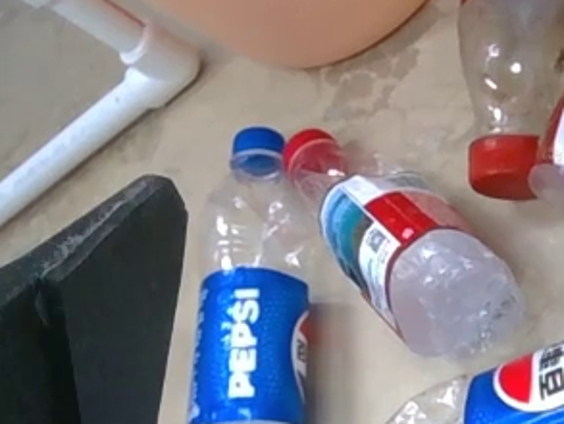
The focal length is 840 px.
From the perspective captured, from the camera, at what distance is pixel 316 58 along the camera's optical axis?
500mm

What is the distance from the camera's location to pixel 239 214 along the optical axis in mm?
454

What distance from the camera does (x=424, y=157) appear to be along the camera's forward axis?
0.437 metres

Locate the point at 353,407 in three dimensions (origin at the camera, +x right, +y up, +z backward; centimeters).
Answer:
(3.7, -9.9, -42.1)

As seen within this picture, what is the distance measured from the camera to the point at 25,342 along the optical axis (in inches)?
3.69

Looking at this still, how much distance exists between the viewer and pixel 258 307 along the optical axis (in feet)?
1.354

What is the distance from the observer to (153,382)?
128mm

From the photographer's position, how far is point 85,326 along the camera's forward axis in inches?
4.14

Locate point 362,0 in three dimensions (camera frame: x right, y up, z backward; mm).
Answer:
(45, 115, -461)

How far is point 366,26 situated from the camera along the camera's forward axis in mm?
474

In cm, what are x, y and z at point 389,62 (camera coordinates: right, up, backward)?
(6.4, 8.7, -48.8)

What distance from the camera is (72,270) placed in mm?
102
